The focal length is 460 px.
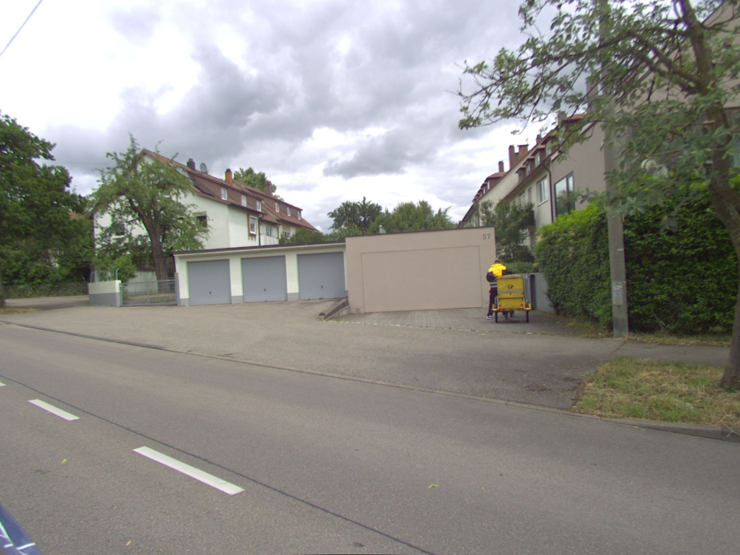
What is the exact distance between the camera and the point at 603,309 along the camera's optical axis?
1000 cm

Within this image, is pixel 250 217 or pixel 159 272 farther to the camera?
pixel 250 217

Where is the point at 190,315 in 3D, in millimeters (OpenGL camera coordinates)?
(-7157, -1463, -18175)

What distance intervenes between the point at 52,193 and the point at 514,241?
24944mm

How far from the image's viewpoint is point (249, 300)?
21708mm

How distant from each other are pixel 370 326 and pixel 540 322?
451 centimetres

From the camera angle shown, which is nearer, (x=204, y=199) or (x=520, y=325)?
(x=520, y=325)

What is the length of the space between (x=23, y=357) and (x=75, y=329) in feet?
20.1

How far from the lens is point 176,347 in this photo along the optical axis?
35.2 ft

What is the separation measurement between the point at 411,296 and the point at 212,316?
778 cm

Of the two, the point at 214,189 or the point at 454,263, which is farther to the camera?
the point at 214,189

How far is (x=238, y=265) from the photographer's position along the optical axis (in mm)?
21664

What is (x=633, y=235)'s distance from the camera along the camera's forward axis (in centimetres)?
890

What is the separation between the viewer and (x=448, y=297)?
18683 mm

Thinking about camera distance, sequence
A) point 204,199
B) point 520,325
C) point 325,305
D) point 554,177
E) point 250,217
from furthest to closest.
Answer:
point 250,217 → point 204,199 → point 554,177 → point 325,305 → point 520,325

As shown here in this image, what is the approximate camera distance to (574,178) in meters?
21.5

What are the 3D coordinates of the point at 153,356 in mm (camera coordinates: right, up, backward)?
(-4687, -1658, -9819)

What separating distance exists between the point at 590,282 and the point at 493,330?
235 centimetres

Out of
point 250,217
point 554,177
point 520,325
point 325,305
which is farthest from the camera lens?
point 250,217

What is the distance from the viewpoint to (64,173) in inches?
940

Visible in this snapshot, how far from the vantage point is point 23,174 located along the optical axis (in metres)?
21.3

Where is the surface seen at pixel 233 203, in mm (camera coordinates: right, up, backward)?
(-12155, 6394, -40711)

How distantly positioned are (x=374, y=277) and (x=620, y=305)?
11.1 meters
